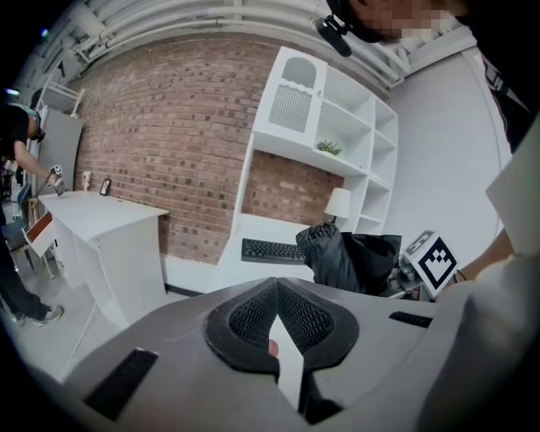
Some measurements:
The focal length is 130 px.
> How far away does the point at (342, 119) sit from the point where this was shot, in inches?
24.9 in
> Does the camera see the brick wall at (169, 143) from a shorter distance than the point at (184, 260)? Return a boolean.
True
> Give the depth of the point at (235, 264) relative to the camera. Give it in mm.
391 mm
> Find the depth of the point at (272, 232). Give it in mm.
815 mm
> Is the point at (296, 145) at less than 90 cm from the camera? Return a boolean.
True
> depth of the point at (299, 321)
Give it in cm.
7.3 cm
